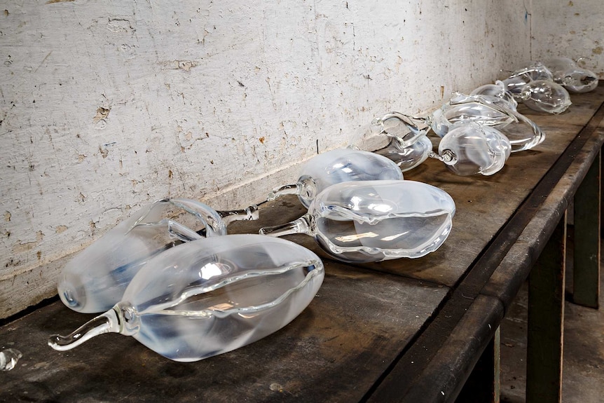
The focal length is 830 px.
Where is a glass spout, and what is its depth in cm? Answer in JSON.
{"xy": [87, 331], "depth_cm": 105.6}
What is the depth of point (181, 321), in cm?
106.4
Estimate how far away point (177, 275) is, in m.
1.092
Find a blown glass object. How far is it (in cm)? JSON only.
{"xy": [210, 297], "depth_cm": 108.1}
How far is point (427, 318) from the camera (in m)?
1.210
